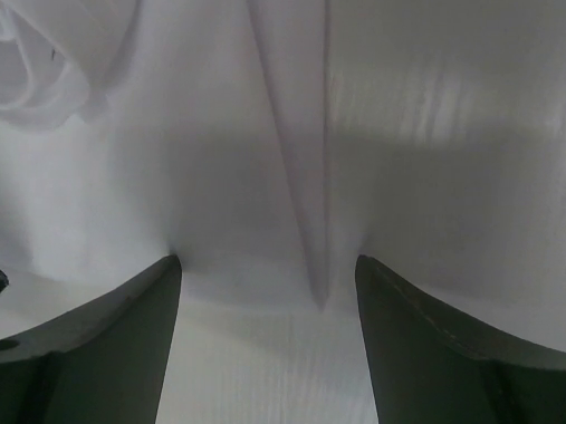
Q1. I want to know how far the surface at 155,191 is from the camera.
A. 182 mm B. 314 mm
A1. A. 182 mm

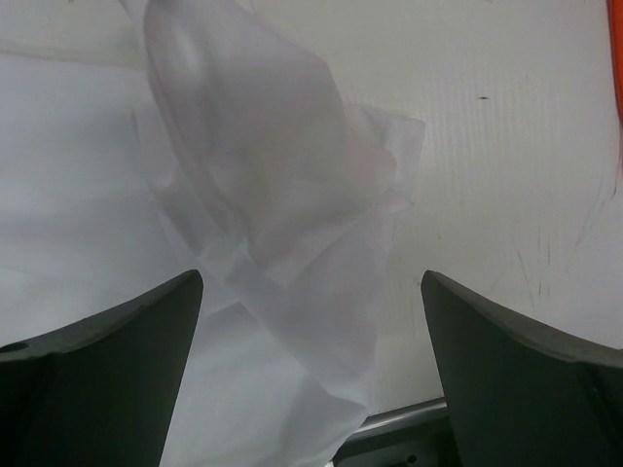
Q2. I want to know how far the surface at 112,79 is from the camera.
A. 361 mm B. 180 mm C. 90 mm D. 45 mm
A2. B. 180 mm

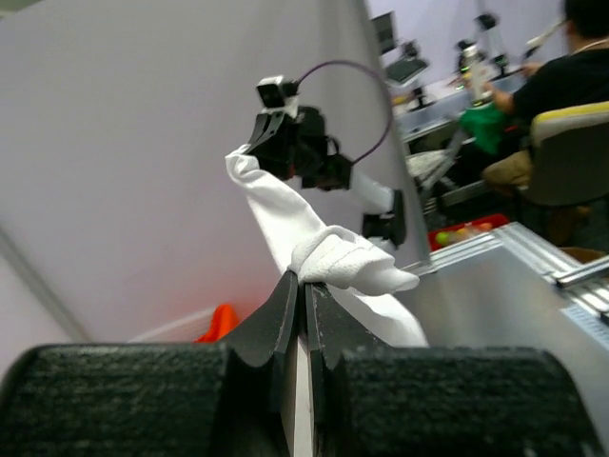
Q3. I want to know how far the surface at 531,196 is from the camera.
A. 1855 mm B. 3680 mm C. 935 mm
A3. A. 1855 mm

